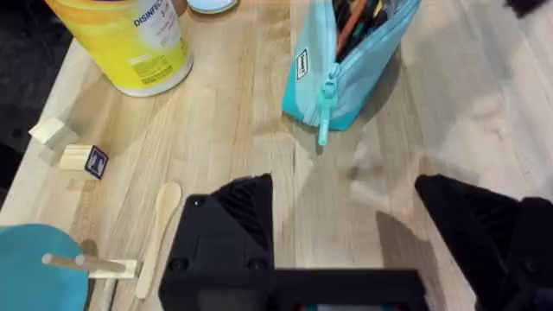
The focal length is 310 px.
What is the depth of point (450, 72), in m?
0.364
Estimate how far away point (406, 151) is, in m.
0.323
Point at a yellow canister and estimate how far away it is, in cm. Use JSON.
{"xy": [127, 31], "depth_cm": 30.7}
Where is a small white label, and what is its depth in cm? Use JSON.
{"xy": [302, 60], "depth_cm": 33.3}
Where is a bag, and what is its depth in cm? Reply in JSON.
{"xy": [329, 85], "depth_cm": 28.2}
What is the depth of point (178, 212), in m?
0.316
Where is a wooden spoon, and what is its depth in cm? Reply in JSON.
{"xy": [168, 199], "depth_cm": 32.2}
